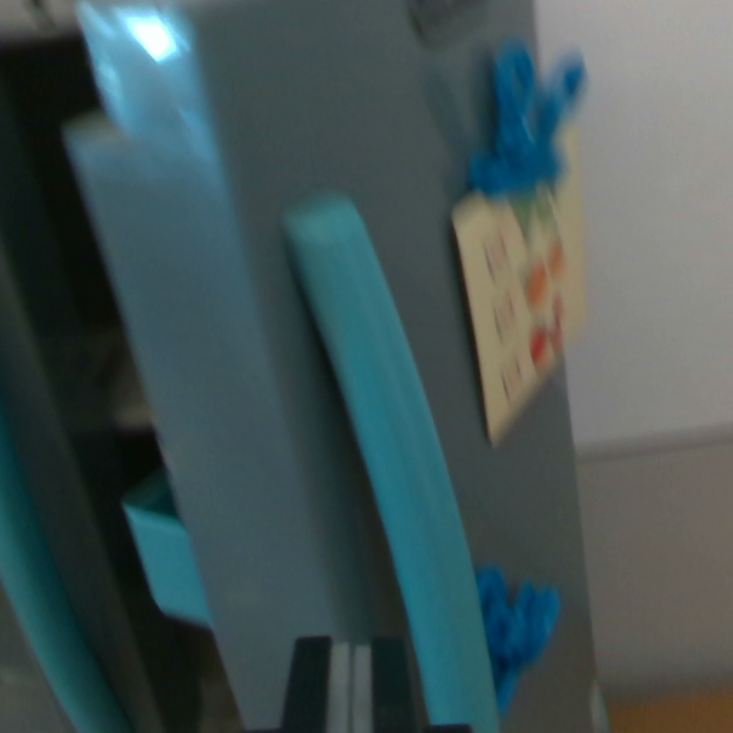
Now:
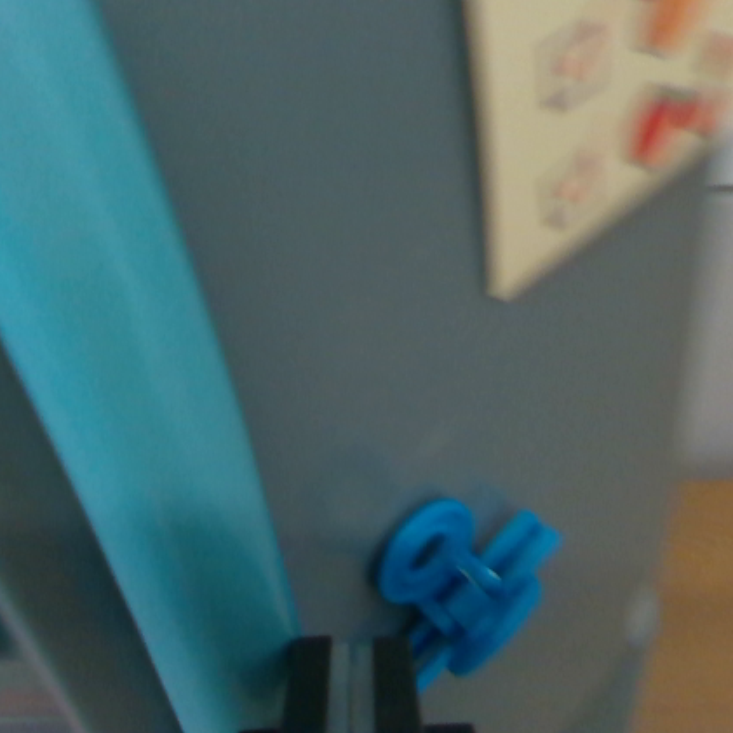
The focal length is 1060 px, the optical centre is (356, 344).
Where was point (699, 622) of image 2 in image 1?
out of view
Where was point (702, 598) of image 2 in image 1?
out of view
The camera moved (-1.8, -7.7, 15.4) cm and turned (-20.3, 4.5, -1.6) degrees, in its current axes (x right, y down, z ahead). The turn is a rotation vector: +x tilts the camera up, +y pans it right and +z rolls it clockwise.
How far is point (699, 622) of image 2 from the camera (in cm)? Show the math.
In image 1: out of view, so can't triangulate
Depth by eye ≈ 44.8 cm
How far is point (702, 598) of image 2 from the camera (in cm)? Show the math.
In image 1: out of view, so can't triangulate
Depth by eye ≈ 45.5 cm
